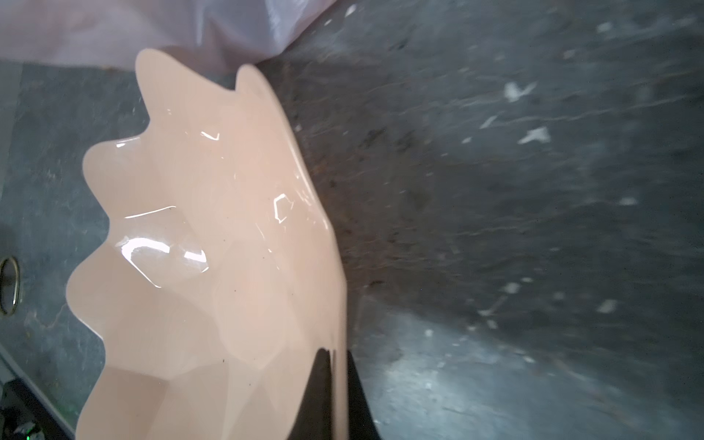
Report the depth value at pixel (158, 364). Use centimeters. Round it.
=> 19 cm.
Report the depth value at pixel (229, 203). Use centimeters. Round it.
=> 17 cm.
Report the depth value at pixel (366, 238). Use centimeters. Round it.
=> 16 cm.
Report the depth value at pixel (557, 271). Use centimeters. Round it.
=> 12 cm.
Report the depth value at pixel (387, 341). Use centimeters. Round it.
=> 15 cm.
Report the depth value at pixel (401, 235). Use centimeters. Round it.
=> 15 cm.
